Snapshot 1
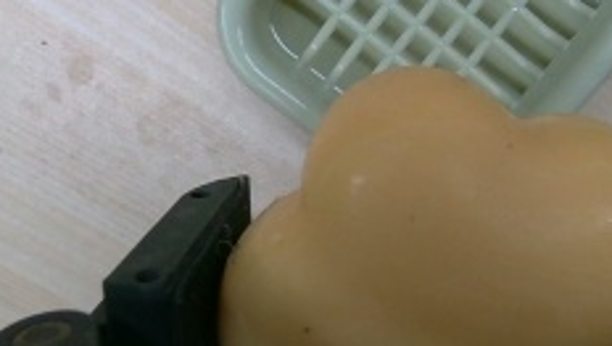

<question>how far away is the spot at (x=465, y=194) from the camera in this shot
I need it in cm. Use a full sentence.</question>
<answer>The range from the camera to the spot at (x=465, y=194) is 6.5 centimeters.</answer>
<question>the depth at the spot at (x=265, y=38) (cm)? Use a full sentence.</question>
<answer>The estimated depth of the spot at (x=265, y=38) from the camera is 14.7 centimeters.</answer>
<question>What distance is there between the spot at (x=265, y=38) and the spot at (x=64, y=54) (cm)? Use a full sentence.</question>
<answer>The real-world distance between the spot at (x=265, y=38) and the spot at (x=64, y=54) is approximately 7.0 centimeters.</answer>
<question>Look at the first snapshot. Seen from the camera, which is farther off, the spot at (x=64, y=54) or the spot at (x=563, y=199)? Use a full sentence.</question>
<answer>When the spot at (x=64, y=54) and the spot at (x=563, y=199) are compared by camera distance, the farther is the spot at (x=64, y=54).</answer>
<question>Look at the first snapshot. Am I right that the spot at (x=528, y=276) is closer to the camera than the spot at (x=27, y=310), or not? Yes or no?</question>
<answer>Yes</answer>
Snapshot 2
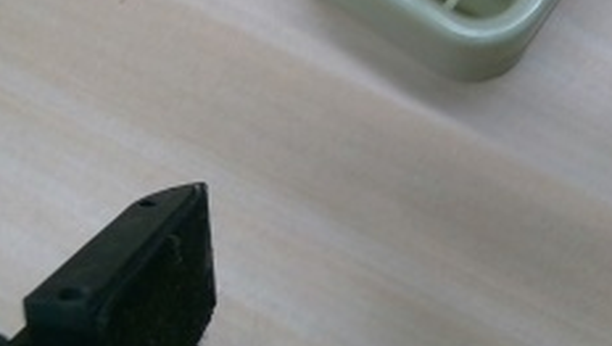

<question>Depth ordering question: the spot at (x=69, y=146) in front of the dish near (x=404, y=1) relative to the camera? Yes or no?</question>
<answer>No</answer>
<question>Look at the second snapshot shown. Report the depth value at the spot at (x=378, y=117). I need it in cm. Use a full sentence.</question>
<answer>The estimated depth of the spot at (x=378, y=117) from the camera is 18.9 centimeters.</answer>
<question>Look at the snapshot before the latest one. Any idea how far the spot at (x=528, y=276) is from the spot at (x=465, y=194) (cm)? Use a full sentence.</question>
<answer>The segment joining the spot at (x=528, y=276) and the spot at (x=465, y=194) has a length of 1.2 centimeters.</answer>
